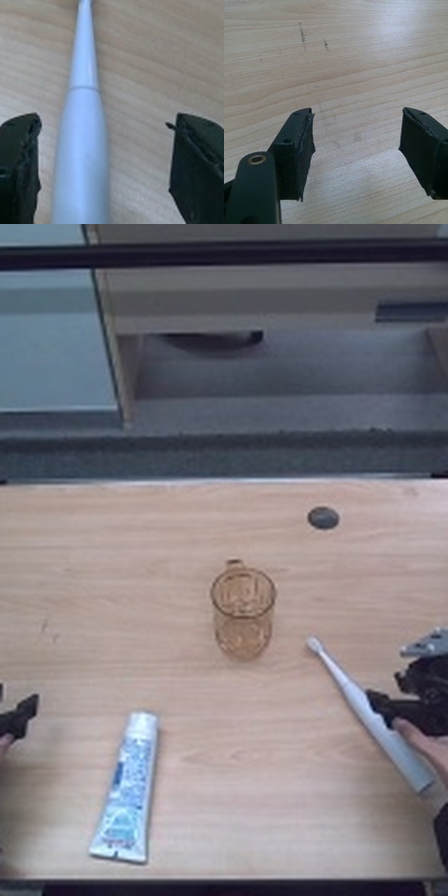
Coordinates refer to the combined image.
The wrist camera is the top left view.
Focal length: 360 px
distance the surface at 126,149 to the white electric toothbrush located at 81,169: 0.029 meters.
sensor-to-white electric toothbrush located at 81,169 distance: 0.157 meters.
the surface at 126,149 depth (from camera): 0.176 meters.
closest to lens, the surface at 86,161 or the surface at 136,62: The surface at 86,161.
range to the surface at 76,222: 0.146 meters.
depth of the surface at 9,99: 0.185 meters.
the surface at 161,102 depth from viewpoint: 0.187 meters.
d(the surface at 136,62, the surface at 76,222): 0.092 meters.
